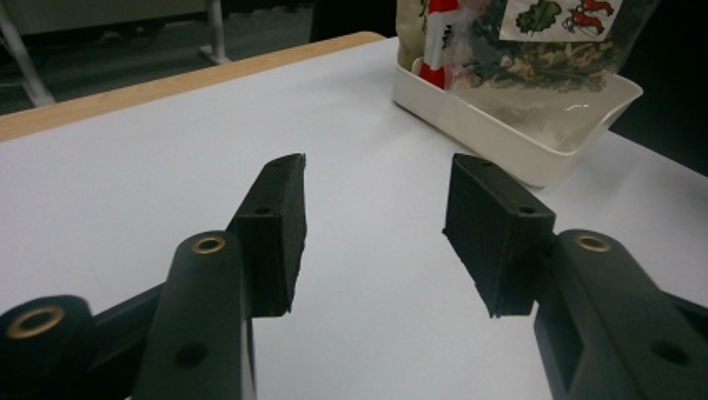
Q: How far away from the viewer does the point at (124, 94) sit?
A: approximately 16.2 inches
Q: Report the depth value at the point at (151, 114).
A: approximately 14.3 inches
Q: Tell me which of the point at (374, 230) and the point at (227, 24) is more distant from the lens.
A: the point at (227, 24)
